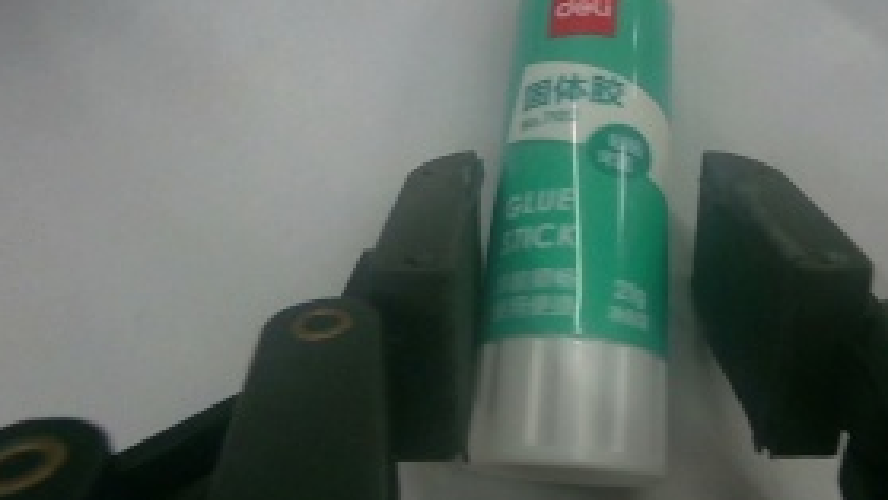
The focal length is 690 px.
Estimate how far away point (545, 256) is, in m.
0.084
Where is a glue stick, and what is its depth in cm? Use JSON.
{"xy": [571, 380], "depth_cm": 7.6}
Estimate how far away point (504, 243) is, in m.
0.081
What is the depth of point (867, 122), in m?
0.120
